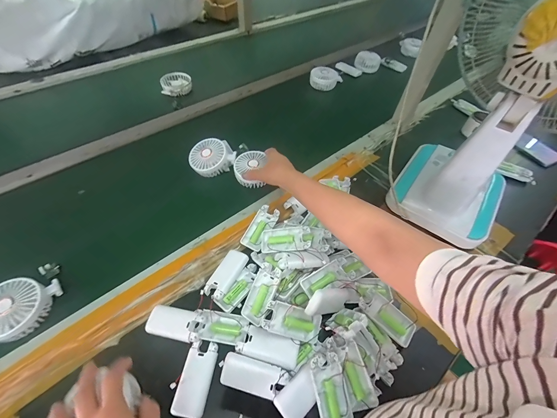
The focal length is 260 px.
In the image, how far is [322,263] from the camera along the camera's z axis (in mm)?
449

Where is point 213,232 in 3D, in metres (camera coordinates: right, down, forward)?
(-0.129, 0.047, 0.515)

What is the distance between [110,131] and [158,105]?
0.701 ft

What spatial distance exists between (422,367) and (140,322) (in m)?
0.458

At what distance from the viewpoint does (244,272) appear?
487 mm

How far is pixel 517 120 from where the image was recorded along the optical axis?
0.389 metres

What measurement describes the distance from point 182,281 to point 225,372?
16.6 centimetres

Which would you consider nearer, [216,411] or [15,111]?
[216,411]

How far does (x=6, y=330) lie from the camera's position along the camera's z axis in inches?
14.52

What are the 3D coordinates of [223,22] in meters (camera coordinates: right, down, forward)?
(-0.250, -0.849, 1.182)

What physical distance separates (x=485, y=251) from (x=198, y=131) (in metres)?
0.800

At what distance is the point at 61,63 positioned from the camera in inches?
34.17

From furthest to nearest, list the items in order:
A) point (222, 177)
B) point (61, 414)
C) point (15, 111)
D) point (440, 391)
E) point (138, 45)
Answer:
point (138, 45) → point (15, 111) → point (222, 177) → point (61, 414) → point (440, 391)

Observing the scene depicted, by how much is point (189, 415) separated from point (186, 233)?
1.033 ft

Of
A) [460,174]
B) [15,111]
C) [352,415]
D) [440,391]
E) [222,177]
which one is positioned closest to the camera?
[440,391]

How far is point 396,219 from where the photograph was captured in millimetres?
354

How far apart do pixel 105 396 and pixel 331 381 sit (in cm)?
27.4

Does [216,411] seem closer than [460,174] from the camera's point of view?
Yes

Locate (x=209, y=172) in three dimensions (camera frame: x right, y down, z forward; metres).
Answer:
(-0.157, -0.082, 0.589)

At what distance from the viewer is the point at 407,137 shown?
2.582 ft

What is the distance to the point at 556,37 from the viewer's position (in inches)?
11.00

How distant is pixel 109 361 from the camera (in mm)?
406

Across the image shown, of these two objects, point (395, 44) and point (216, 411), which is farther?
point (395, 44)
